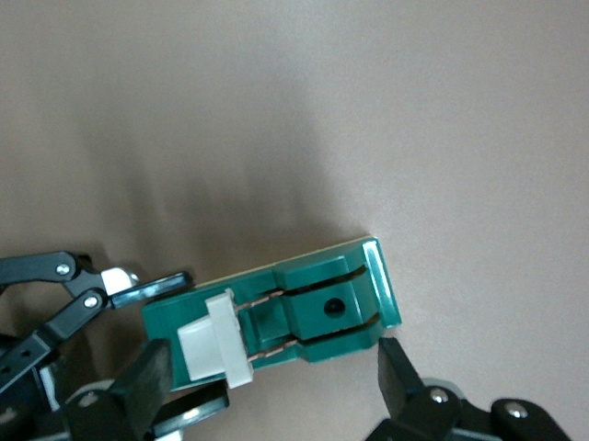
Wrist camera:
How far must the fingertips go to be at the switch near [313, 307]?

1.3 in

